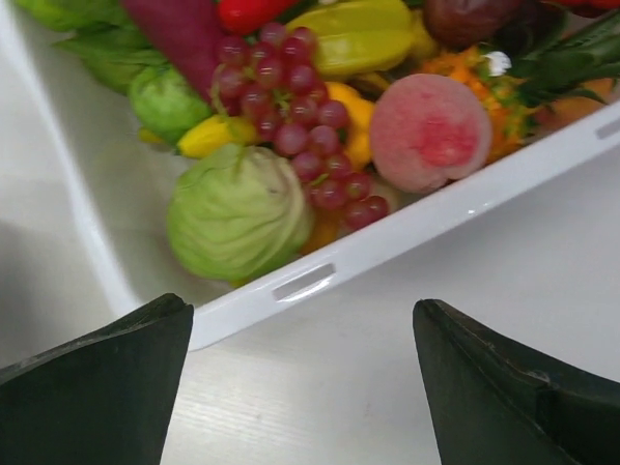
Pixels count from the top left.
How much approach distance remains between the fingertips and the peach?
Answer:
Around 11.5 centimetres to go.
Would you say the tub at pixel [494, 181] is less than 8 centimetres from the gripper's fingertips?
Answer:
No.
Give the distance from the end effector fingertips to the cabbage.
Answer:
It measures 12.7 centimetres.
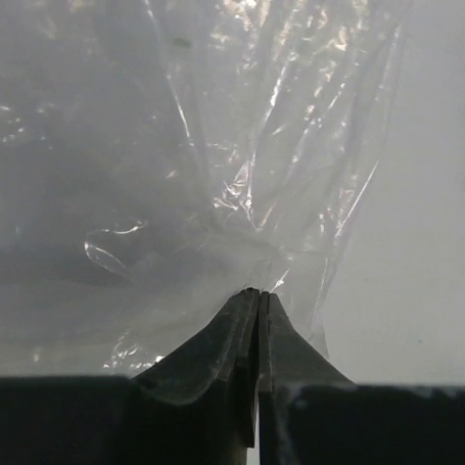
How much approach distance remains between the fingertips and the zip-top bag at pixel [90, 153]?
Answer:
Around 1.4 centimetres to go.
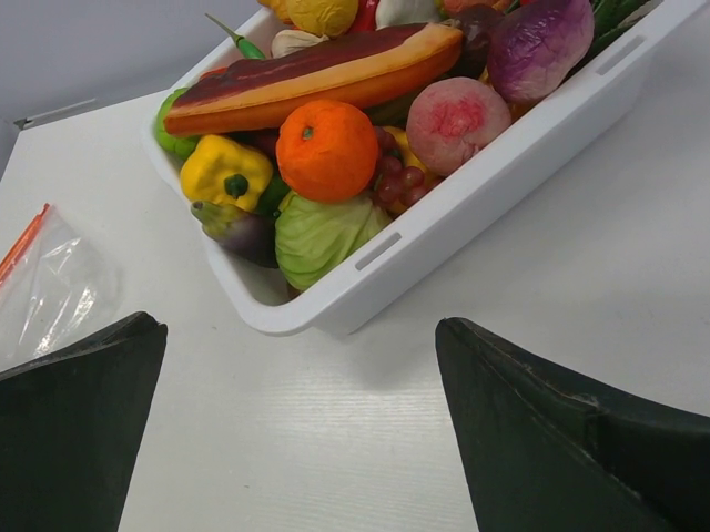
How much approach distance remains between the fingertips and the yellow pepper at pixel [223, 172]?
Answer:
Around 23.5 centimetres to go.
